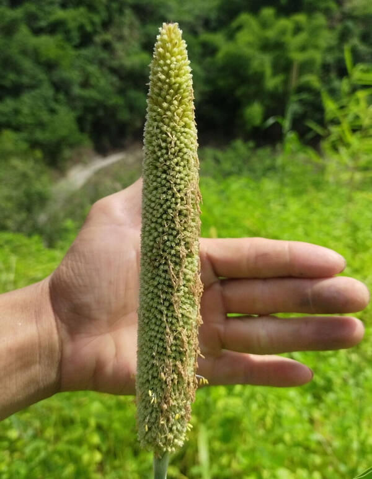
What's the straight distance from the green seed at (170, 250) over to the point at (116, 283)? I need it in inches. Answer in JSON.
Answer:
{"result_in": 5.2}
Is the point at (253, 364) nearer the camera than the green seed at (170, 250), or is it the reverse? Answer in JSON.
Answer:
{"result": "green seed at (170, 250)"}
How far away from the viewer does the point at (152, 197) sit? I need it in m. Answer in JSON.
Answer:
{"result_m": 0.334}
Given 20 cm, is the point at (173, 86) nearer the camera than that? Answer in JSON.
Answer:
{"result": false}
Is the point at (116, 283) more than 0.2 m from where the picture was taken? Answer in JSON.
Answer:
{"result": true}
